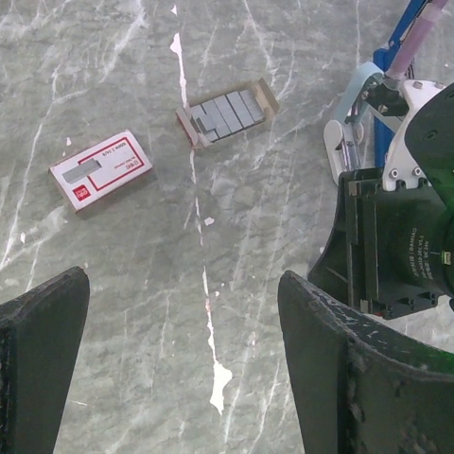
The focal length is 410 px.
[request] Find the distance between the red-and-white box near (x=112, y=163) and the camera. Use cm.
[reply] Around 31.1 cm.
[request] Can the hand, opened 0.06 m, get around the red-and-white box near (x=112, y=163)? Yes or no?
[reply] Yes
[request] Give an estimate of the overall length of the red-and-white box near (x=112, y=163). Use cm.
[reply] Maybe 6.9 cm.
